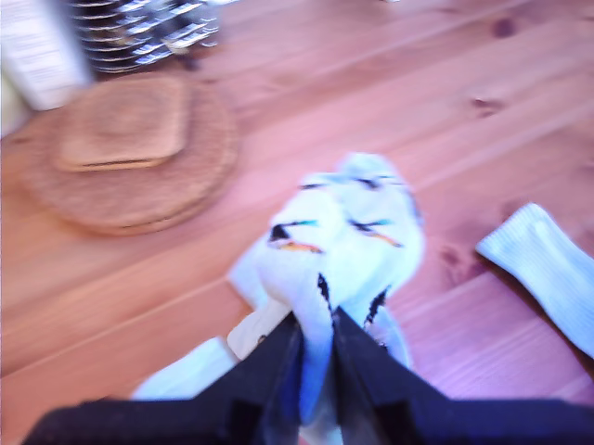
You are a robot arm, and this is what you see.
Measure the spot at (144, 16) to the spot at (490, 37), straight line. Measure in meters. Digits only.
0.28

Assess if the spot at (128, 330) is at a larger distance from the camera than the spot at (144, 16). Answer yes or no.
no

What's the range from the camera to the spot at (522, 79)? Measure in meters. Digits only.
0.33

